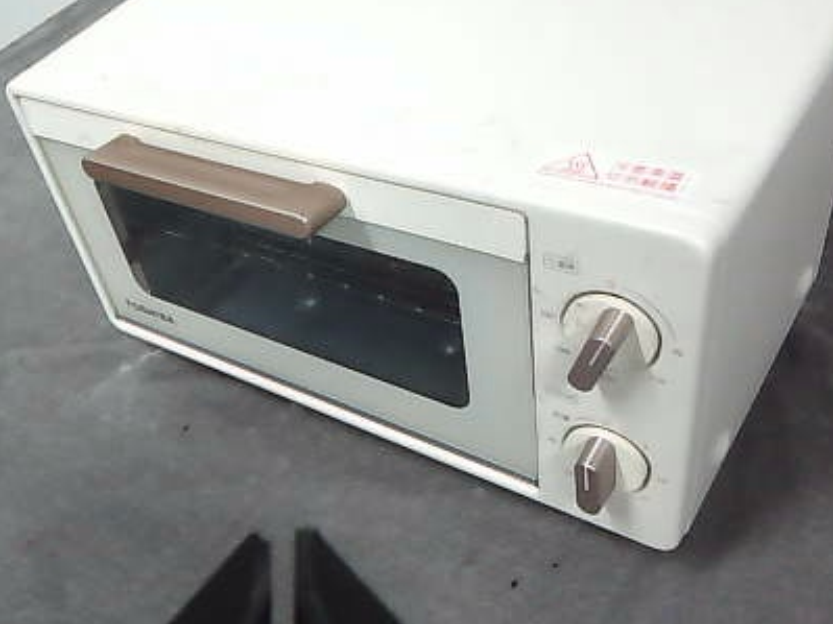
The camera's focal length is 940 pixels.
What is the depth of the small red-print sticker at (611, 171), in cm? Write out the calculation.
Real size ~ 4.5 cm
Edges: (554, 160), (683, 185)
Size in the image = sqrt((683 - 554)**2 + (185 - 160)**2) = 131 px
Depth = focal length * real size / size in the image = 940 * 4.5 / 131 = 32.3 cm
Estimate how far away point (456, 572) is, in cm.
46.1
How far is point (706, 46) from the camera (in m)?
0.38
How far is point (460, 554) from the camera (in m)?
0.47
